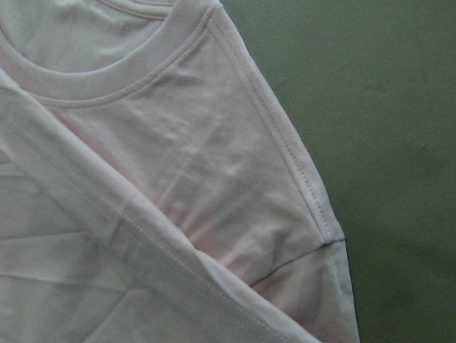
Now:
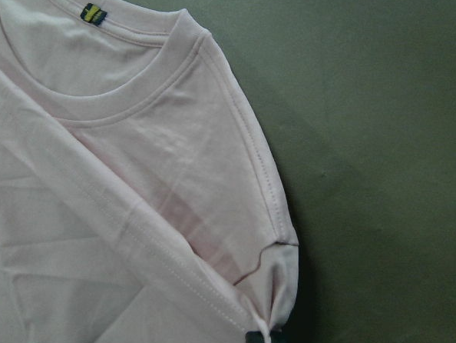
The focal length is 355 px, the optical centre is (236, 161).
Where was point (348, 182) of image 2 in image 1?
[455, 155]
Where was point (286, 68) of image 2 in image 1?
[371, 24]
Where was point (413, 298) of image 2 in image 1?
out of view
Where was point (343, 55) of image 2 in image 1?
[441, 7]
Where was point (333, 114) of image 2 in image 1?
[432, 76]
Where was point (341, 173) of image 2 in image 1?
[446, 145]
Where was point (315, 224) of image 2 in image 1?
[418, 206]
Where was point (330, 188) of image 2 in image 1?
[434, 163]
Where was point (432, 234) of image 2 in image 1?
out of view
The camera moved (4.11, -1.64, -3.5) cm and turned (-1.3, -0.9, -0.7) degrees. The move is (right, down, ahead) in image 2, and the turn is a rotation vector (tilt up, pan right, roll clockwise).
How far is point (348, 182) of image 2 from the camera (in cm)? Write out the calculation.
In image 1: (455, 155)
Lens distortion: small
Without the rotation = (455, 155) rotated by (1.3, 0.9, 0.7) degrees = (463, 150)
Shift in x = 463 − 348 = 115 px
Pixels from centre = 463 − 236 = 227 px
Depth = (focal length × move right − pixels from centre × move ahead) / shift = (355 × 4.11 − 227 × (-3.5)) / 115 = (1459.05 − (-794.5)) / 115 = 2253.55 / 115 = 19.6 cm
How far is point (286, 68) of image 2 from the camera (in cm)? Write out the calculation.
In image 1: (371, 24)
Lens distortion: small
Without the rotation = (371, 24) rotated by (1.3, 0.9, 0.7) degrees = (380, 16)
Shift in x = 380 − 286 = 94 px
Pixels from centre = 380 − 236 = 144 px
Depth = (focal length × move right − pixels from centre × move ahead) / shift = (355 × 4.11 − 144 × (-3.5)) / 94 = (1459.05 − (-504)) / 94 = 1963.05 / 94 = 20.9 cm
